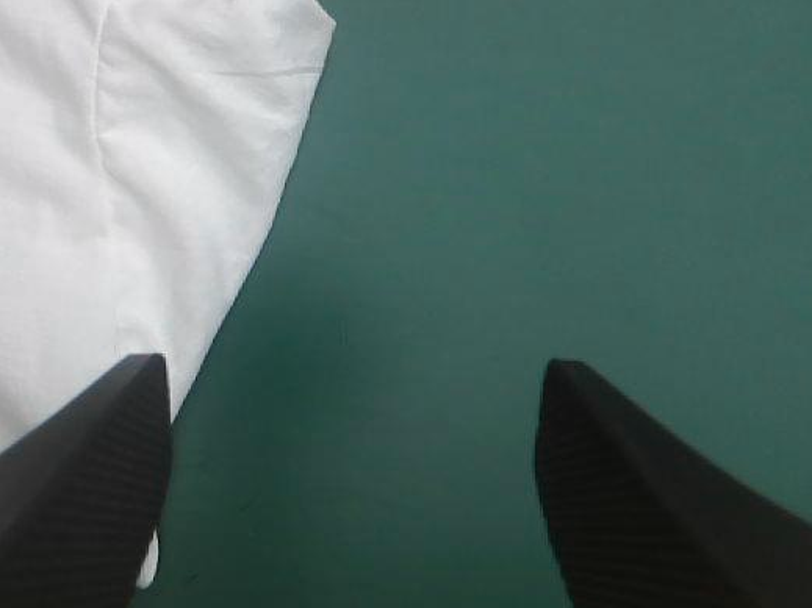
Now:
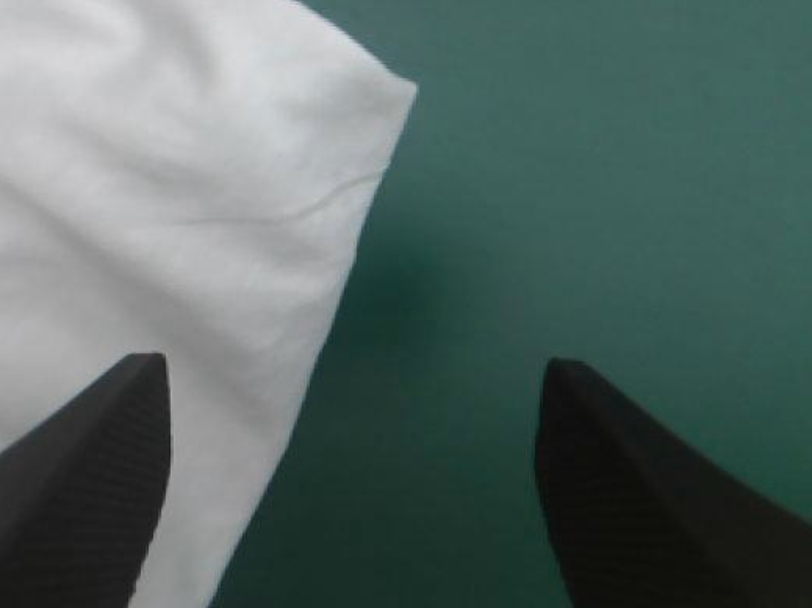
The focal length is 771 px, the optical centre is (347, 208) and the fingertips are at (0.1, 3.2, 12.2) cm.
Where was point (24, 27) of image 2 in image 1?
out of view
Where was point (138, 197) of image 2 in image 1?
[199, 56]
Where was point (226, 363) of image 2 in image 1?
[239, 158]
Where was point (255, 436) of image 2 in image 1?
[255, 207]
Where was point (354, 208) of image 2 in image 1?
[306, 86]
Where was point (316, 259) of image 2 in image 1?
[285, 105]
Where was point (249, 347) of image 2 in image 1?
[252, 147]
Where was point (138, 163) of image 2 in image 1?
[199, 37]
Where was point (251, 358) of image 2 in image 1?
[252, 154]
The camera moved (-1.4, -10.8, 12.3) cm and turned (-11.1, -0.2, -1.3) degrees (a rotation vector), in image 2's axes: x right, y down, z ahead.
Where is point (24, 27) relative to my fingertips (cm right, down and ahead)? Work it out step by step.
Match in image 1: out of view, so can't triangulate
Depth by eye: about 14.5 cm
Right of the camera = (x - centre x) * depth / focal length = (24 - 347) * 14.5 / 771 = -6.1 cm
Down from the camera = (y - centre y) * depth / focal length = (27 - 208) * 14.5 / 771 = -3.4 cm
From the fingertips = (right, down, depth) - fingertips = (-6.1, -3.4, 14.5) - (0.1, 3.2, 12.2) = (-6.2, -6.6, 2.3) cm
Is that point where the fingertips would close? no
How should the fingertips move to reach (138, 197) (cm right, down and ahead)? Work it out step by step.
Match in image 1: (199, 56)
Lens distortion: small
With the camera's turn undone = (199, 56) rotated by (11.1, 0.2, 1.3) degrees = (198, -111)
Parallax in y = -111 - 197 = -308 px
Pixels from centre = -111 - 208 = -319 px
Depth = (focal length * move down - pixels from centre * move ahead) / parallax = (771 * (-10.8) - (-319) * 12.3) / (-308) = (-8326.8 - (-3923.7)) / (-308) = -4403.1 / (-308) = 14.3 cm
Right of the camera = (x - centre x) * depth / focal length = (138 - 347) * 14.3 / 771 = -3.9 cm
Down from the camera = (y - centre y) * depth / focal length = (197 - 208) * 14.3 / 771 = -0.2 cm
From the fingertips = (right, down, depth) - fingertips = (-3.9, -0.2, 14.3) - (0.1, 3.2, 12.2) = (-4.0, -3.4, 2.1) cm
Is that point where the fingertips would close? no
